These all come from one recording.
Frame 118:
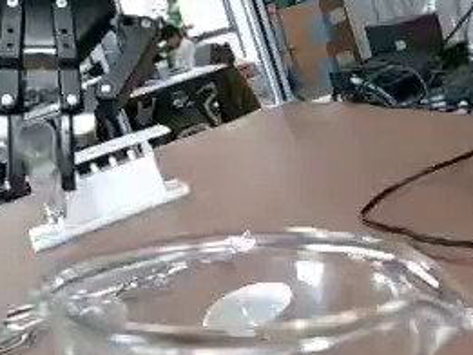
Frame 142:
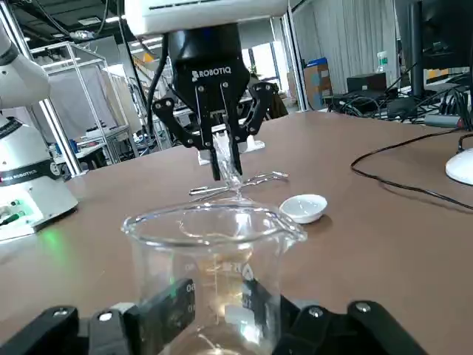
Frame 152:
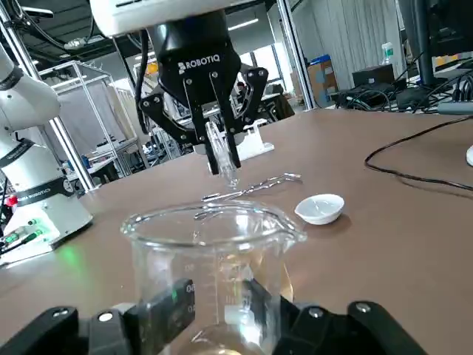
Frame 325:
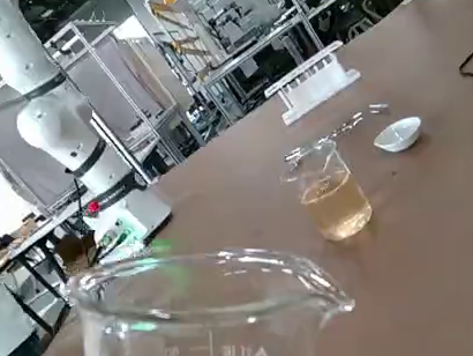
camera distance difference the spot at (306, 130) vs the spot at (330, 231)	0.49 meters
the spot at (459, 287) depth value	0.35 meters
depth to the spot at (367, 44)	1.38 meters
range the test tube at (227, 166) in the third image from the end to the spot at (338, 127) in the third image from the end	0.70 meters
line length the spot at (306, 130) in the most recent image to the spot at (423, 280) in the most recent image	0.66 meters
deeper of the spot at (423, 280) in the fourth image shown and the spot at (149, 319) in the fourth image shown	the spot at (423, 280) in the fourth image shown
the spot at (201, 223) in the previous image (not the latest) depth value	0.18 meters
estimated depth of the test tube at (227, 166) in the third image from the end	0.34 meters
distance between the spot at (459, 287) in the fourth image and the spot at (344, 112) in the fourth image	0.64 meters
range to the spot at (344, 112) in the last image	0.95 meters
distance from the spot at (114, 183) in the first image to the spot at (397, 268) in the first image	0.85 meters
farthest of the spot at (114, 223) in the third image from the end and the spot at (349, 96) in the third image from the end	the spot at (349, 96) in the third image from the end
